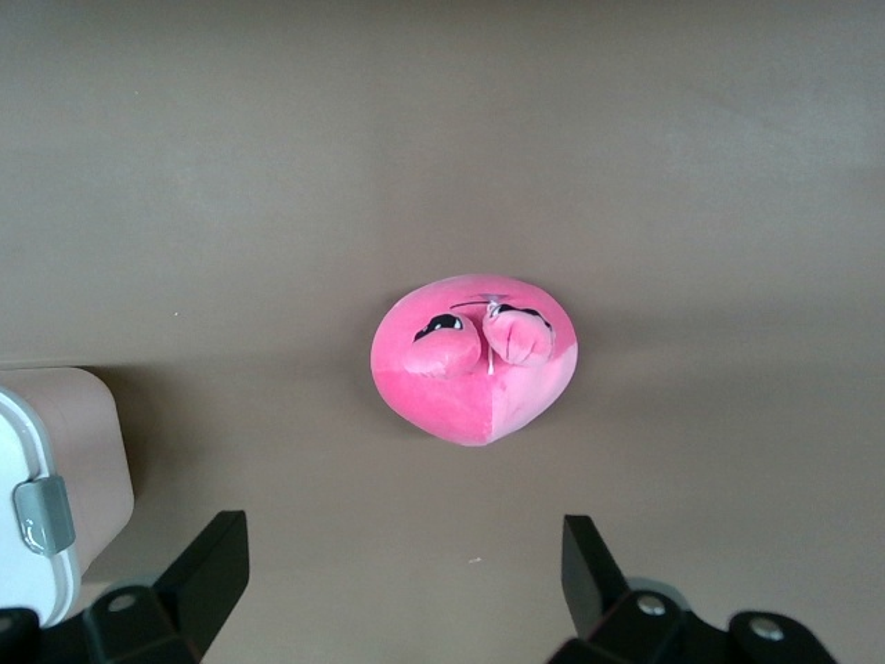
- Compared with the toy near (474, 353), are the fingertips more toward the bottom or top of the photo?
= bottom
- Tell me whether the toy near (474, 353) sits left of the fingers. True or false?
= false
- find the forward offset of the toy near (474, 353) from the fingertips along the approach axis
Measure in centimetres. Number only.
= 22.8
